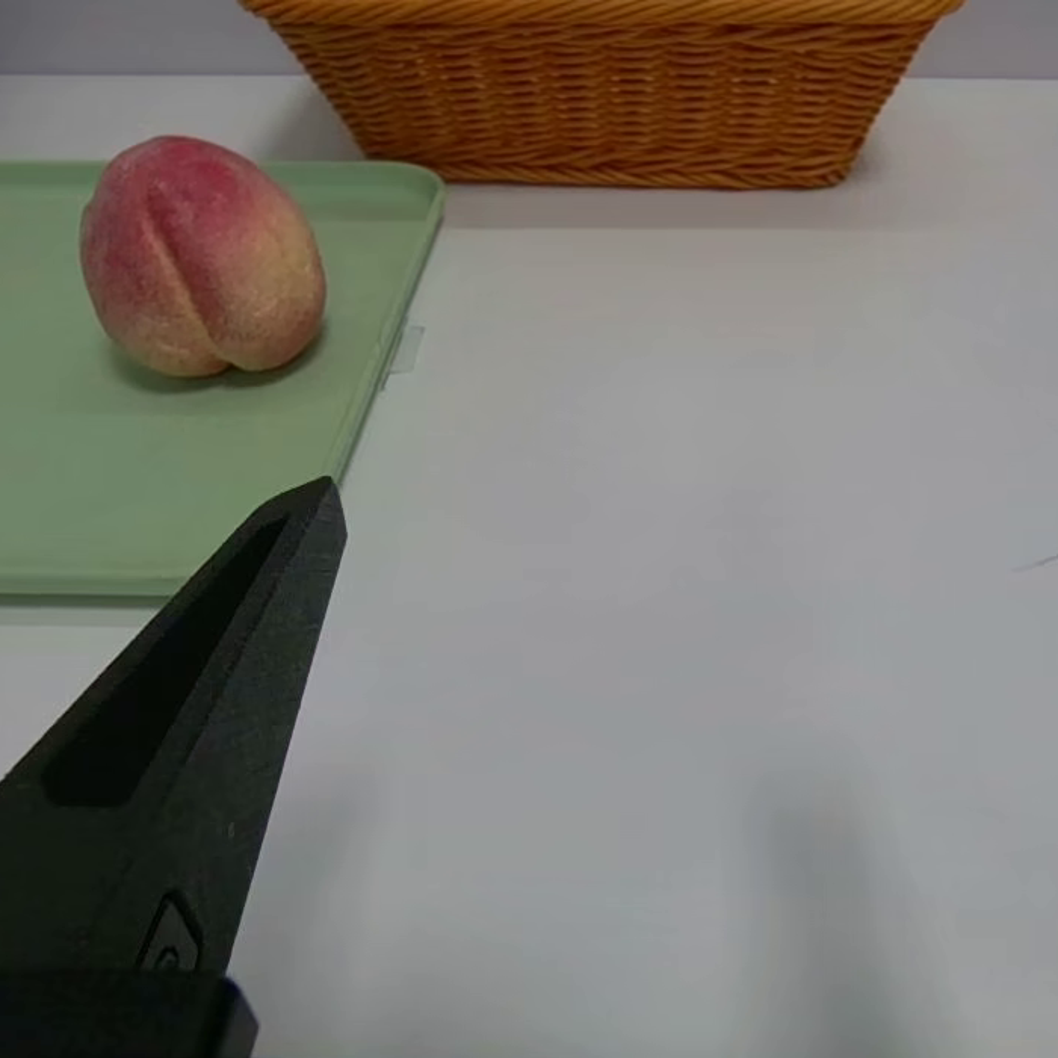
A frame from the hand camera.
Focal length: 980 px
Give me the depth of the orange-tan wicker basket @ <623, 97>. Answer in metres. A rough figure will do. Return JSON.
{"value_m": 0.41}

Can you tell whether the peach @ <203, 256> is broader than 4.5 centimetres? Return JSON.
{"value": true}

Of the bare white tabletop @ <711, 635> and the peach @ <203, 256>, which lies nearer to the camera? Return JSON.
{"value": "bare white tabletop"}

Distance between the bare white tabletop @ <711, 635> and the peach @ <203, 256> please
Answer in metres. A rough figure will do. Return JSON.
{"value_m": 0.19}

